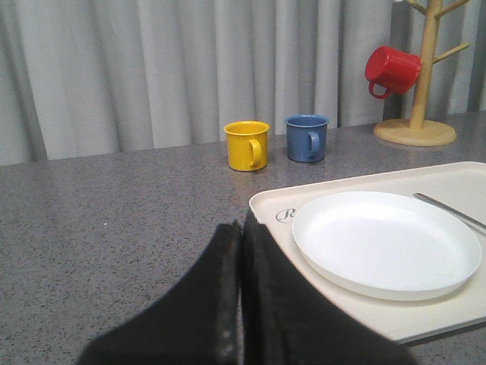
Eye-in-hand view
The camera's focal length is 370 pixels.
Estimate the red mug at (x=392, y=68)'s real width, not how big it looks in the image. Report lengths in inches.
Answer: Around 3.7 inches.
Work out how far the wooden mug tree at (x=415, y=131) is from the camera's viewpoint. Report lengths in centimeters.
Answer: Around 75.8 centimeters.
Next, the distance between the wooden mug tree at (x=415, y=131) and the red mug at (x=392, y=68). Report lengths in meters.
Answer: Around 0.153 meters.
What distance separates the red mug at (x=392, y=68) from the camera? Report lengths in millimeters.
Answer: Around 680 millimeters.
